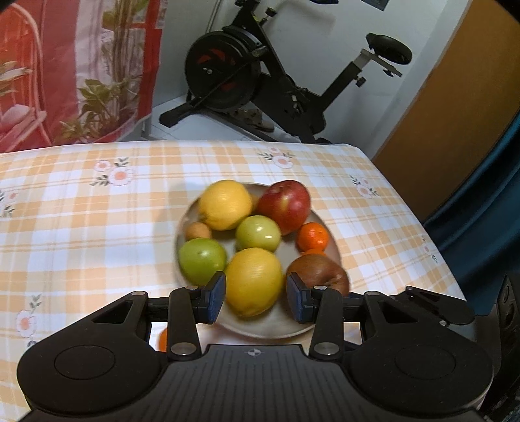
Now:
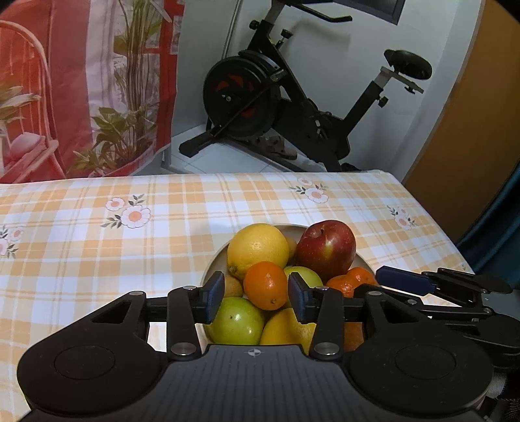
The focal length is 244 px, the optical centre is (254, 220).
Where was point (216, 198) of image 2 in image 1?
[192, 161]
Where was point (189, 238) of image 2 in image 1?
[167, 193]
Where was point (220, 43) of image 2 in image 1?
[205, 17]
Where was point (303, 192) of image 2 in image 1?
[270, 158]
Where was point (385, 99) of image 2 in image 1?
[363, 79]
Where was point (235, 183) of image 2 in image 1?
[209, 149]
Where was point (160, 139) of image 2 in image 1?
[141, 109]
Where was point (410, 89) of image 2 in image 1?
[389, 72]
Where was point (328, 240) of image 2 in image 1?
[285, 196]
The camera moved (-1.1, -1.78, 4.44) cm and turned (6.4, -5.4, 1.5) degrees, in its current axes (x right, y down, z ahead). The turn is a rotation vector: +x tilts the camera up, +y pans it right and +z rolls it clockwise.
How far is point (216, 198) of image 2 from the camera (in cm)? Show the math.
Same point in image 1: (192, 161)
Lens distortion: small
Corrected for the turn = (192, 161) rotated by (-6.4, 5.4, -1.5) degrees = (216, 191)
Disparity in y = 191 - 198 = -7 px, too small to triangulate
Depth: about 32.5 cm
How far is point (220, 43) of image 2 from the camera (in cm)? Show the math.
Same point in image 1: (205, 17)
Lens distortion: too large to triangulate
Depth: about 114.8 cm
